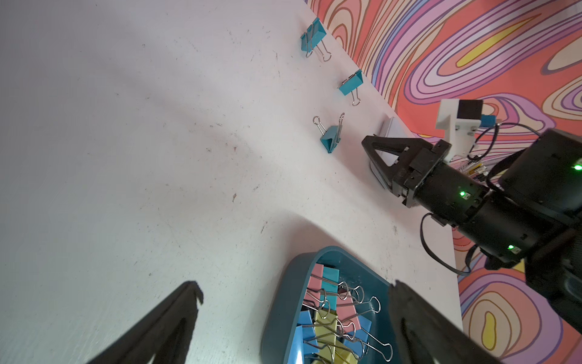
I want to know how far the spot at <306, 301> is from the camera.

The camera is 0.266 m from the spot at <306, 301>.

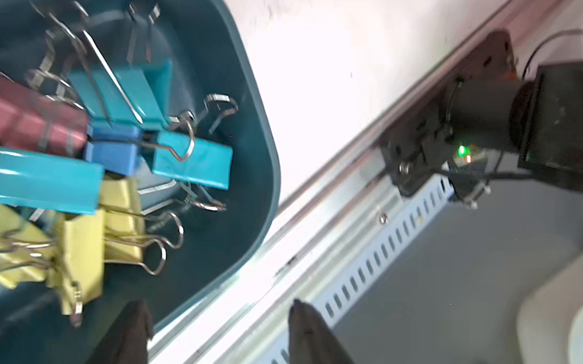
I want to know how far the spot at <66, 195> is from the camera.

The camera is 0.160 m from the spot at <66, 195>.

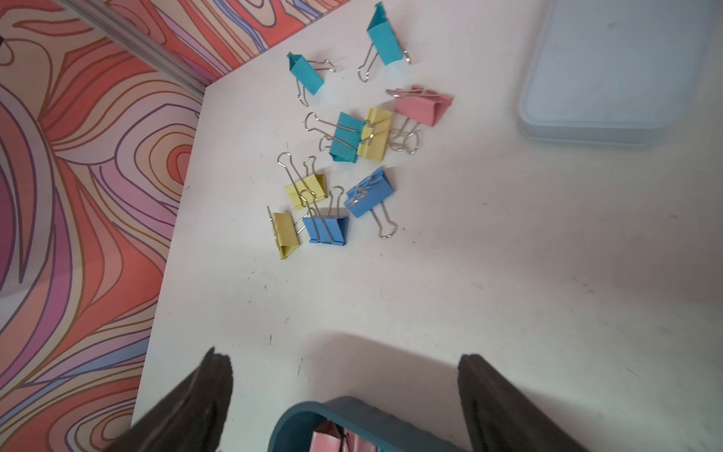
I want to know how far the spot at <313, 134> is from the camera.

The camera is 0.368 m from the spot at <313, 134>.

